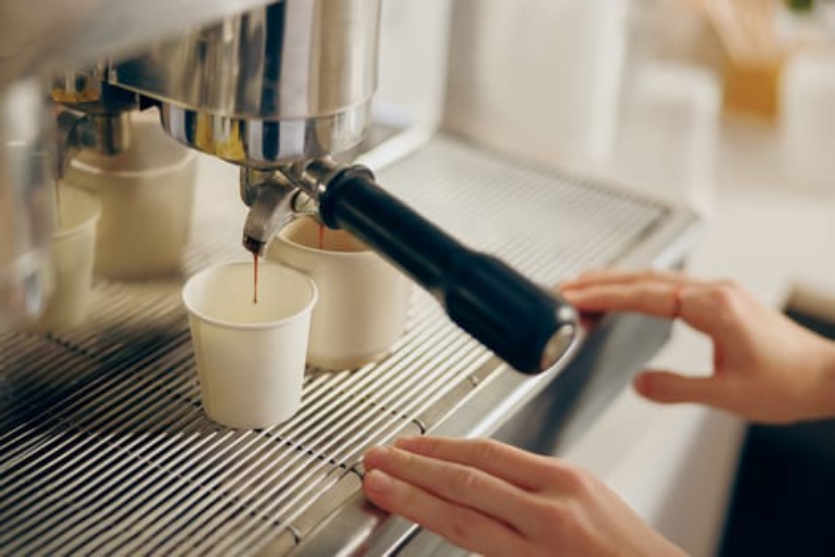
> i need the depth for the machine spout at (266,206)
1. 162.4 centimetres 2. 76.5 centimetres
2
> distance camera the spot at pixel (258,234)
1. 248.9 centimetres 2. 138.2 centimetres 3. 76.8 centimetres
3
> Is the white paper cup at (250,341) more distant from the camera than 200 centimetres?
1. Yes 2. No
2
